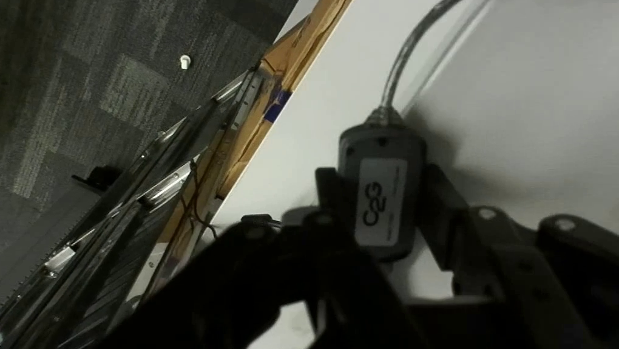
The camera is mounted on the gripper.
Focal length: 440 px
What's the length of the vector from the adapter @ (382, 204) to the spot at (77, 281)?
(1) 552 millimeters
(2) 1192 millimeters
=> 1
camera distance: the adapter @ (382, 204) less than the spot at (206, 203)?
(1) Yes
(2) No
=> 1
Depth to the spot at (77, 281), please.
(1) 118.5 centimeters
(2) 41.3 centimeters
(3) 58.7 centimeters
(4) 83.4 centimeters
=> 3
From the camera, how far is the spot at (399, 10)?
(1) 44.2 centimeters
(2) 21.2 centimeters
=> 1
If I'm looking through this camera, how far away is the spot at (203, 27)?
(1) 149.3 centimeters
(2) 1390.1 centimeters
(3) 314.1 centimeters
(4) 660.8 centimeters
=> 1
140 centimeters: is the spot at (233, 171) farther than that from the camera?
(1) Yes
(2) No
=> 2
